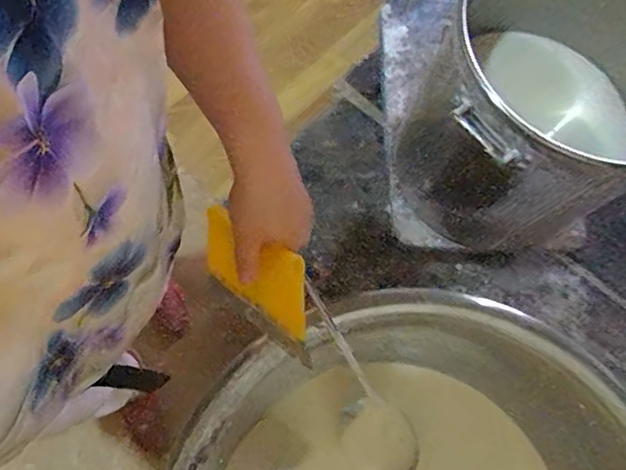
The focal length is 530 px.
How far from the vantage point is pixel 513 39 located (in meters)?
1.177

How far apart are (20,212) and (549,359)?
1.885 feet

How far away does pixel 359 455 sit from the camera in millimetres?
659

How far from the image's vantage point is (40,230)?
0.232m

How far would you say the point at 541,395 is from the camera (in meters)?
0.656

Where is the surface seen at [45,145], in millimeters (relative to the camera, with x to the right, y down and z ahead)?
(-112, -38, 215)

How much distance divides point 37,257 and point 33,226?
2.0 cm

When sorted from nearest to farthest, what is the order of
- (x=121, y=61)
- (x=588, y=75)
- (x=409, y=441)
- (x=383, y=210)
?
(x=121, y=61), (x=409, y=441), (x=588, y=75), (x=383, y=210)

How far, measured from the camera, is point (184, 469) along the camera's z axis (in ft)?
1.714

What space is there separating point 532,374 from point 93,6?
603 mm

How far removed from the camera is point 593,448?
2.050 feet

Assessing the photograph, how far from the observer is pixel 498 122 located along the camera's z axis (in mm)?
843

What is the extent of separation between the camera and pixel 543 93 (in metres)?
1.151

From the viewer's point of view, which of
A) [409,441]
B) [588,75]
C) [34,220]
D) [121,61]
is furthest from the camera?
[588,75]

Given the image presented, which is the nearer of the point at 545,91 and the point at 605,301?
the point at 545,91

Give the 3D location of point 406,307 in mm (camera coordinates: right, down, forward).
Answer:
(107, 85, 626)

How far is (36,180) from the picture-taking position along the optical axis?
0.714 ft

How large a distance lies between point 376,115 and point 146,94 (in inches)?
46.14

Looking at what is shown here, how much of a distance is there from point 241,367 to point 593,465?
419mm

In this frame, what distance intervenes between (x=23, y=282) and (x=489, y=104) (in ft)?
2.456

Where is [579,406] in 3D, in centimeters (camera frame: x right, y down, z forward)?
(29.8, 19.5, 62.4)

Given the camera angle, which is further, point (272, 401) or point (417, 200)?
point (417, 200)
